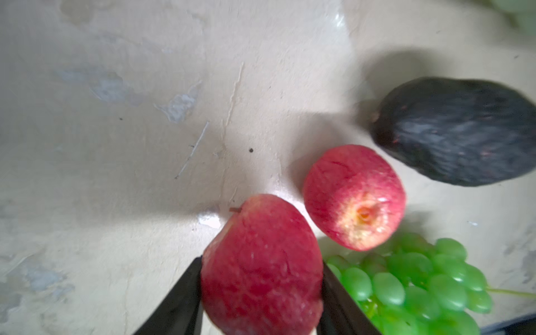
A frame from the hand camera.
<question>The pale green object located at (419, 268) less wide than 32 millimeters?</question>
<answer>yes</answer>
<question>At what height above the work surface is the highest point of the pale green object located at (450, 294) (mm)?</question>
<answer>approximately 56 millimeters</answer>
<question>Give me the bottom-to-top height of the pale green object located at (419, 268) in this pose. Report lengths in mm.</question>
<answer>approximately 40 millimeters</answer>
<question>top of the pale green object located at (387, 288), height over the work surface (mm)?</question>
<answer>approximately 46 millimeters</answer>
